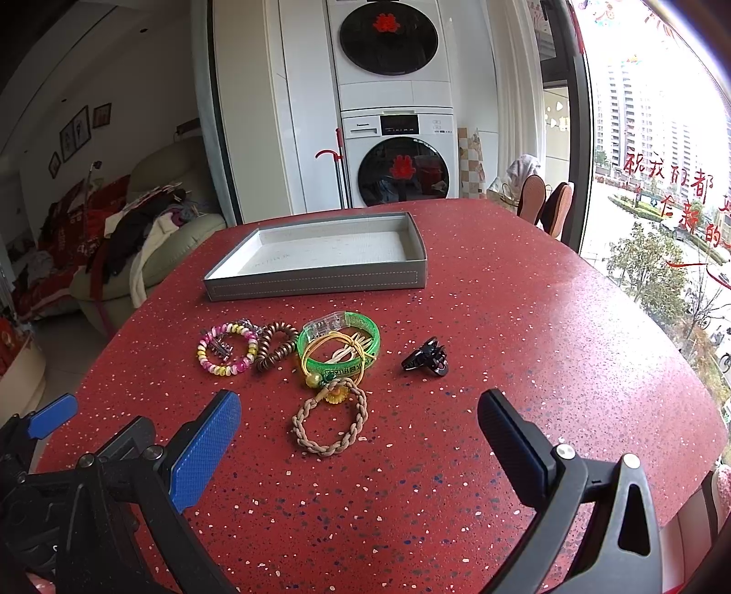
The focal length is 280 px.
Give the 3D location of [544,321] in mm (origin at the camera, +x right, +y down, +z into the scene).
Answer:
(195, 10, 247)

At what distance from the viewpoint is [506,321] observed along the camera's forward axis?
257mm

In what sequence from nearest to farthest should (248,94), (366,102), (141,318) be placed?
1. (141,318)
2. (248,94)
3. (366,102)

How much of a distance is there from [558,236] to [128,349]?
136.8 centimetres

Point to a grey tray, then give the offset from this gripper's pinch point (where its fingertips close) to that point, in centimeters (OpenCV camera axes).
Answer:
[315, 284], offset (-5.0, -6.9, 19.6)

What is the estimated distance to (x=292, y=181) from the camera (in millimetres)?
1233

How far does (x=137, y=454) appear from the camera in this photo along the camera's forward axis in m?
0.100

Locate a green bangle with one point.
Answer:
[340,345]

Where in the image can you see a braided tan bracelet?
(329, 426)

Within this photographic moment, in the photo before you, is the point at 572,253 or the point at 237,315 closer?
the point at 237,315

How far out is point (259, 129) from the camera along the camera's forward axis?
3.236 ft

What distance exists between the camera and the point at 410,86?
1.048 meters

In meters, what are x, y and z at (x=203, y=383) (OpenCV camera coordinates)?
(-0.146, 0.067, 0.233)

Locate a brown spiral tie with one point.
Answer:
(275, 345)

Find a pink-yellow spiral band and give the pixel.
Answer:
[226, 348]

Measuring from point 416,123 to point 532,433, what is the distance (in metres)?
1.504

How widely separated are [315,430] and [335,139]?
147.7 centimetres

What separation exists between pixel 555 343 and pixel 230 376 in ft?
1.012

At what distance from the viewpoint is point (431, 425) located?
17.8 centimetres

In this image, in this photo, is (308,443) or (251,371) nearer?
(308,443)

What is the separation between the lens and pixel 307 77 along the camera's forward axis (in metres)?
1.071

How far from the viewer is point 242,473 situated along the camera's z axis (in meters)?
0.157
